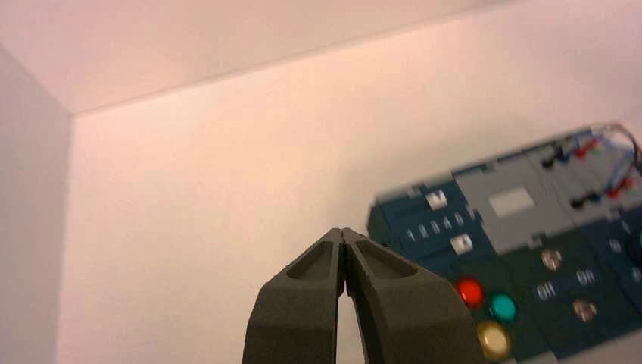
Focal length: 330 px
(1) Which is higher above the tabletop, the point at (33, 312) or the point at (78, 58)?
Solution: the point at (78, 58)
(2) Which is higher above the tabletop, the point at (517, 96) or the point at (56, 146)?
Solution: the point at (56, 146)
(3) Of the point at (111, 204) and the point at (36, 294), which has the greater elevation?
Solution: the point at (36, 294)
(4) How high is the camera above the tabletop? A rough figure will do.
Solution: 44 centimeters
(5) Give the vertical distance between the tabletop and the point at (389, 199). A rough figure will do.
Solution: 8 centimeters
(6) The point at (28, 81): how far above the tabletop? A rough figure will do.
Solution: 9 centimeters
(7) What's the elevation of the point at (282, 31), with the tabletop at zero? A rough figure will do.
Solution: 6 centimeters
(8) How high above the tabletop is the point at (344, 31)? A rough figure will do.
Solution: 2 centimeters
